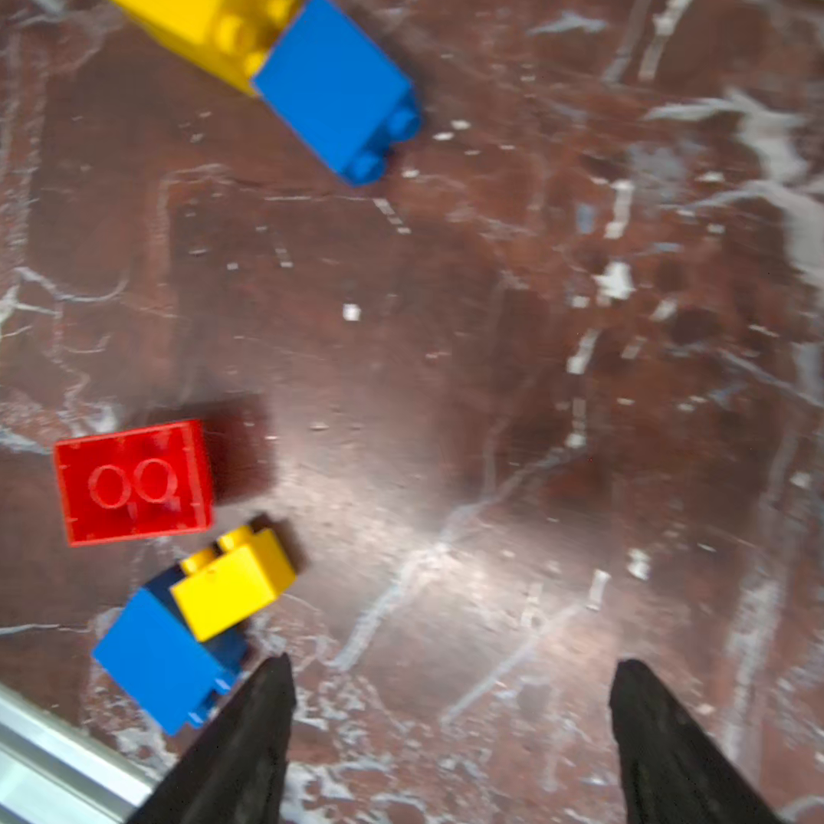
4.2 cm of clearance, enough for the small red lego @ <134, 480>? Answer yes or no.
Yes.
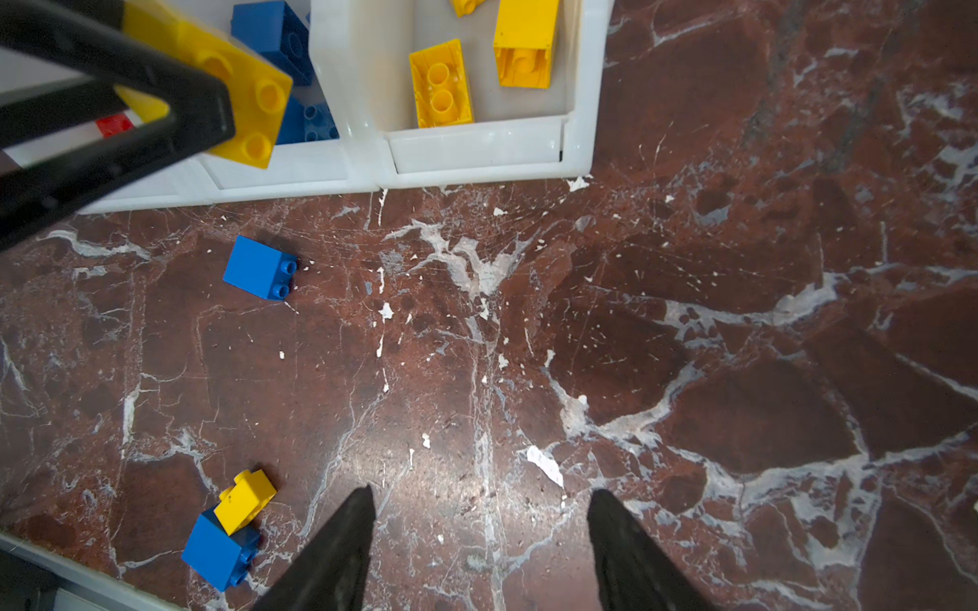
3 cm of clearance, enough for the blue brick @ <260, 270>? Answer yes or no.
No.
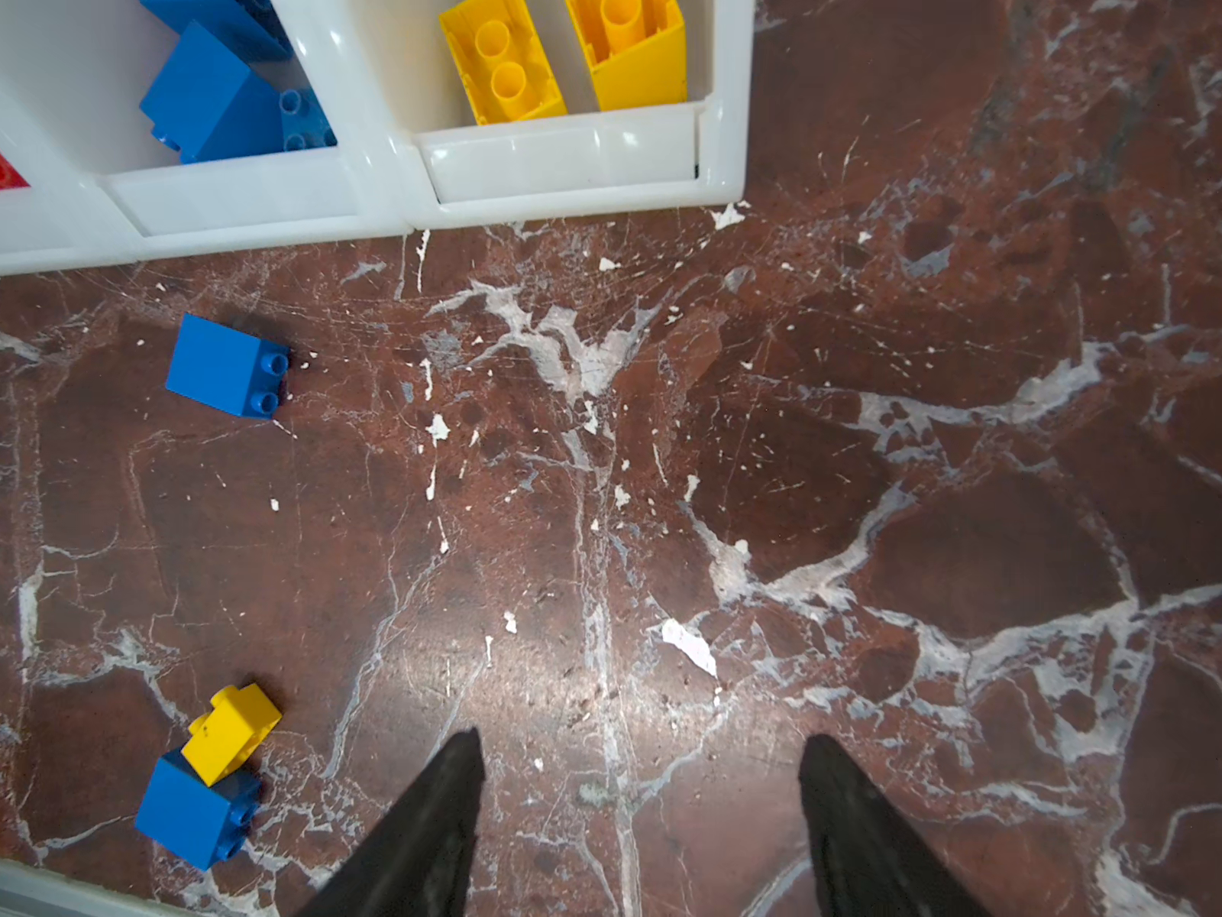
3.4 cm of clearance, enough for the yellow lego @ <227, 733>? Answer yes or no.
Yes.
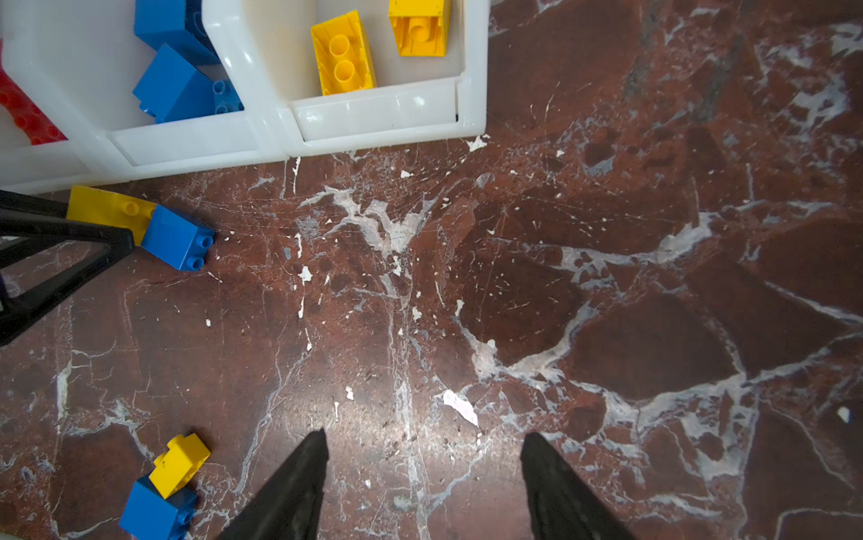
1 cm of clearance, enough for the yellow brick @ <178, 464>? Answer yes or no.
No.
